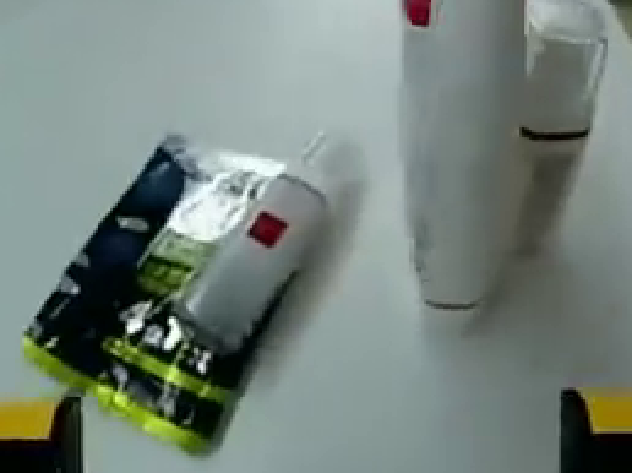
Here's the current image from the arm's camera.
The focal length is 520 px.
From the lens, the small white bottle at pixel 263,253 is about 21.6 cm away.
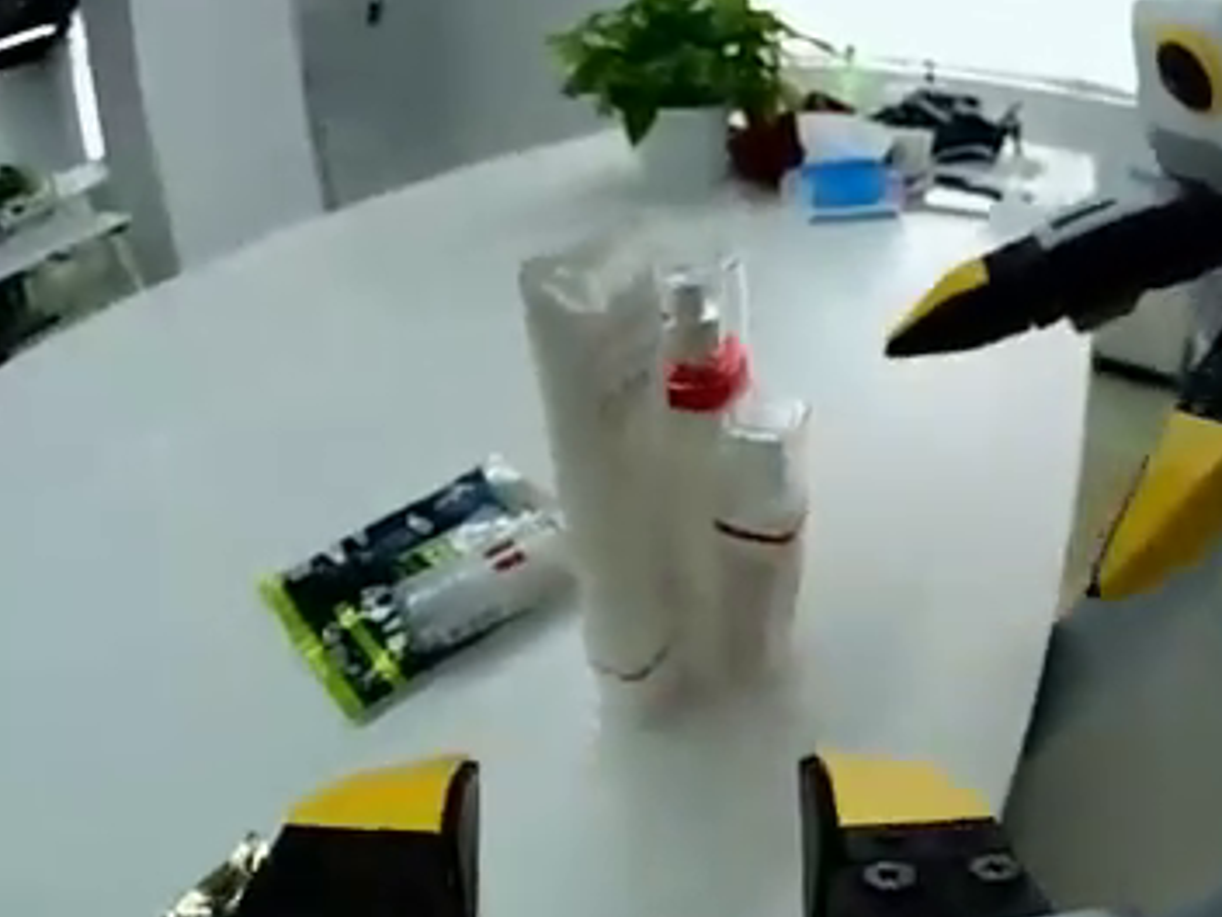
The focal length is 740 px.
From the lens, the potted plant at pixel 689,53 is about 87.5 cm away.
